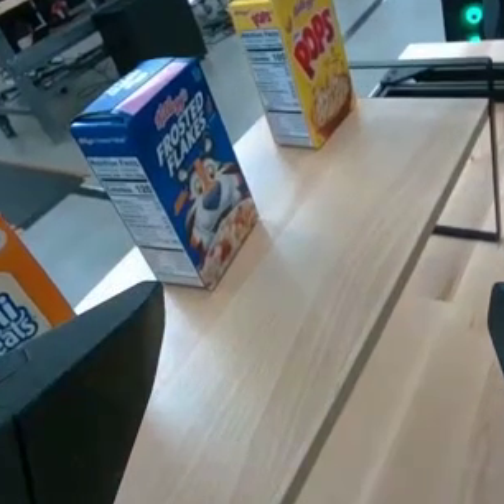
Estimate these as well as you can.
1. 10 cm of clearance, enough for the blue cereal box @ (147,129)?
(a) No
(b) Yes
b
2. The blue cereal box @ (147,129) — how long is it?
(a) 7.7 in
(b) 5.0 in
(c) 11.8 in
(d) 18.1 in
b
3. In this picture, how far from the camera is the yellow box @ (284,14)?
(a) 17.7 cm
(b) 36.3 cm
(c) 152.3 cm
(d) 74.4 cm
b
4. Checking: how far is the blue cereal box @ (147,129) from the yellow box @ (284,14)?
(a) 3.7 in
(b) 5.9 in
b
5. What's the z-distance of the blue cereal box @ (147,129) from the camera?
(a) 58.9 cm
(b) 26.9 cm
b
